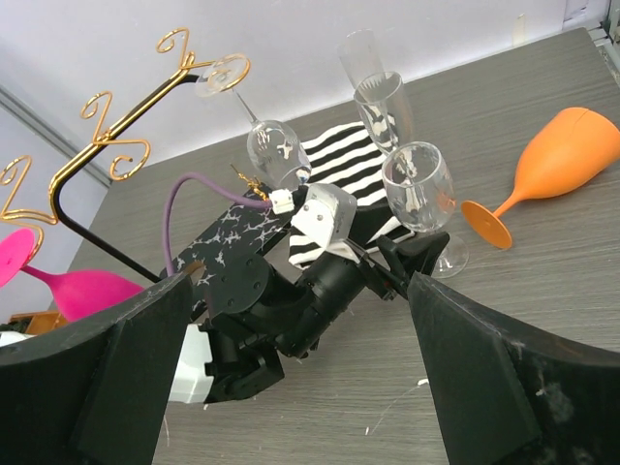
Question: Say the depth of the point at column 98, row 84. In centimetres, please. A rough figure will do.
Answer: 84 cm.

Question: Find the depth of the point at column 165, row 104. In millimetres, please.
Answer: 863 mm.

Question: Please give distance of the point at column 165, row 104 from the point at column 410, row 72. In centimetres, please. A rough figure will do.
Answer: 54 cm.

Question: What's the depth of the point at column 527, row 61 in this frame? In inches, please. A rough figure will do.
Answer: 24 in.

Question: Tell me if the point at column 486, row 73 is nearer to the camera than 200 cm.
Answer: Yes.

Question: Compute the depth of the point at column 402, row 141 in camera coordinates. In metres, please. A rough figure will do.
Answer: 0.45 m.

